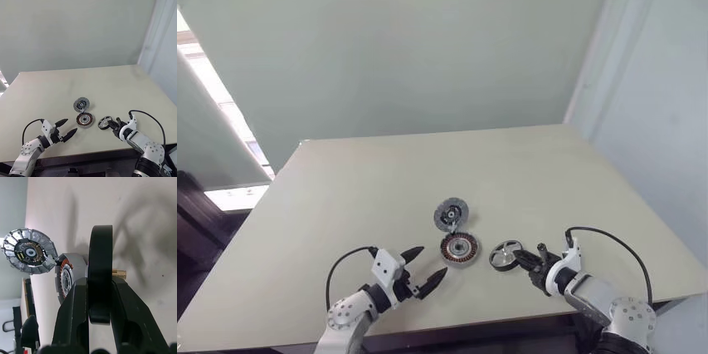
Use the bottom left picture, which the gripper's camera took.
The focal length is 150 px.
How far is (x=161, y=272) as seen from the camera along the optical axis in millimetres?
117

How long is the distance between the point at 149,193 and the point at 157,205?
1.5 cm

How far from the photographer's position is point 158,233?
0.118 meters

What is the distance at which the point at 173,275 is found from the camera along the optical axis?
0.361 ft

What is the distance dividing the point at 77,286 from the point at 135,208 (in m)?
0.101

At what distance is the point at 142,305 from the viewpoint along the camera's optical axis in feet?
0.230

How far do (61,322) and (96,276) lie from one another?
0.113 ft

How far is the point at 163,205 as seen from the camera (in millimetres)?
115

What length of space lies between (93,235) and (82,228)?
13.9 centimetres

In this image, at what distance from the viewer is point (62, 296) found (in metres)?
0.259

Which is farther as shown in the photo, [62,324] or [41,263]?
[41,263]

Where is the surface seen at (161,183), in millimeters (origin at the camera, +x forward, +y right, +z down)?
(115, 57, -64)

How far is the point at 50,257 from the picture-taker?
0.801ft

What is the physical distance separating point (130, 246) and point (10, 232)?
175 millimetres

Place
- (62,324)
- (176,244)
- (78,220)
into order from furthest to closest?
(78,220) > (176,244) > (62,324)

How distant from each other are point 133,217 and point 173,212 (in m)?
0.039

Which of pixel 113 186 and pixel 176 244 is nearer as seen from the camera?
pixel 176 244

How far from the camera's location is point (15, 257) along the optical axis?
24.1 centimetres

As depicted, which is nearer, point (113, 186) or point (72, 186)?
point (113, 186)

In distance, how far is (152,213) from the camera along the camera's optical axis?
12.2cm

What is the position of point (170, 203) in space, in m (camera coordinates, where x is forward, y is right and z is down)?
(0.110, 0.061, -0.046)

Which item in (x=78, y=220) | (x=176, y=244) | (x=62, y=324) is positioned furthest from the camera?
(x=78, y=220)

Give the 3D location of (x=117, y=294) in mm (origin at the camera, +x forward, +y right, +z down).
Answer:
(76, 15, 15)
